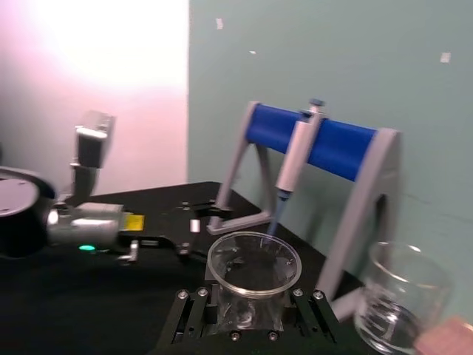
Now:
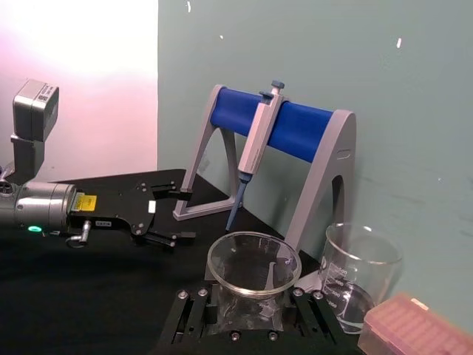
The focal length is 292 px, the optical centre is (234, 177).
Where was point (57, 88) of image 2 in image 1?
[112, 117]
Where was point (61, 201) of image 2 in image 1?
[112, 222]
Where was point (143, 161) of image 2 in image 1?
[172, 173]
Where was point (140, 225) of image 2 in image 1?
[185, 244]
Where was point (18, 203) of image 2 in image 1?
[74, 223]
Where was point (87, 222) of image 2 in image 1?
[135, 242]
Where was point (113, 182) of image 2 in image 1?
[148, 196]
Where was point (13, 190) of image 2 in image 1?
[70, 212]
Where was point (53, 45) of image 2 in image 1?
[93, 66]
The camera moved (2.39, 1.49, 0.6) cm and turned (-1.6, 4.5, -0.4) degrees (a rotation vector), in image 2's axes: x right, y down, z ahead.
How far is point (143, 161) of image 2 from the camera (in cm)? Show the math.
Match in image 1: (172, 173)
Lens distortion: small
Corrected for the turn = (172, 173) rotated by (1.6, -4.5, 0.4) degrees = (148, 164)
Parallax in x = 148 - 143 = 5 px, too small to triangulate
Depth ~ 111.5 cm
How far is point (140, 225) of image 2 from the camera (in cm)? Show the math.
Match in image 1: (185, 244)
Lens distortion: small
Corrected for the turn = (185, 244) rotated by (1.6, -4.5, 0.4) degrees = (161, 236)
Parallax in x = 161 - 140 = 21 px
Pixels from centre = 161 - 234 = -73 px
Depth = (focal length * move right - pixels from centre * move ahead) / parallax = (292 * 2.39 - (-73) * 0.6) / 21 = (697.88 - (-43.8)) / 21 = 741.68 / 21 = 35.3 cm
